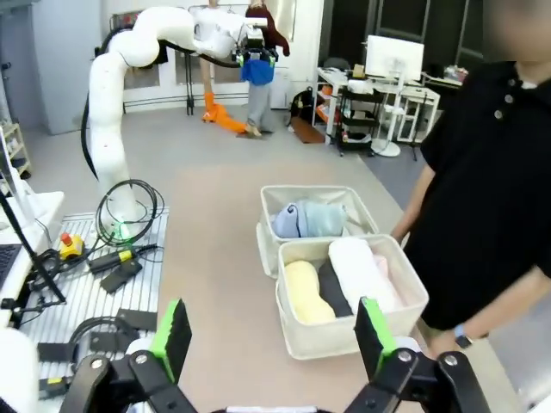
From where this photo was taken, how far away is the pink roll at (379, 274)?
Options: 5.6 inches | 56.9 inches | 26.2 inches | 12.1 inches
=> 26.2 inches
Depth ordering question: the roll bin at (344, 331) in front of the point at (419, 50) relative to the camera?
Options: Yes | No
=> Yes
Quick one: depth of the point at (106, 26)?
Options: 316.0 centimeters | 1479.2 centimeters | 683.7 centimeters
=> 316.0 centimeters
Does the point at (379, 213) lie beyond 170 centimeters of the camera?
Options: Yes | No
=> Yes
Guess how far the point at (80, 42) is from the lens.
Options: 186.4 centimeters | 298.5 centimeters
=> 298.5 centimeters
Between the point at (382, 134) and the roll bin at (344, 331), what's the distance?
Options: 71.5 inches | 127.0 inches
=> 127.0 inches
